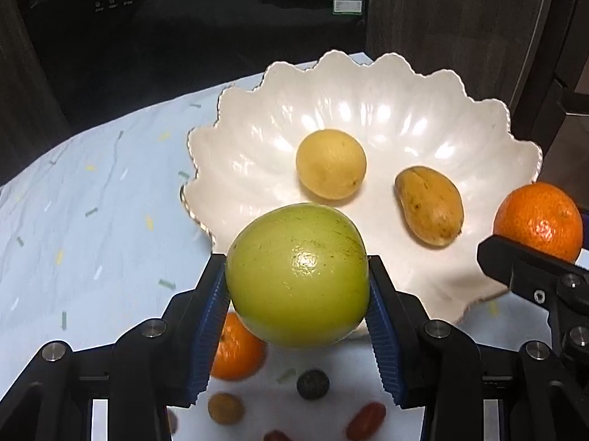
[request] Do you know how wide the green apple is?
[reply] 1.6 inches
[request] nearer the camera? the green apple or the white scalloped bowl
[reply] the green apple
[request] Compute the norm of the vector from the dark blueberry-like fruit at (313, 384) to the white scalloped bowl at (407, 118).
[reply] 10.3 inches
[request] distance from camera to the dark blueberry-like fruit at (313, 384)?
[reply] 7.5 inches
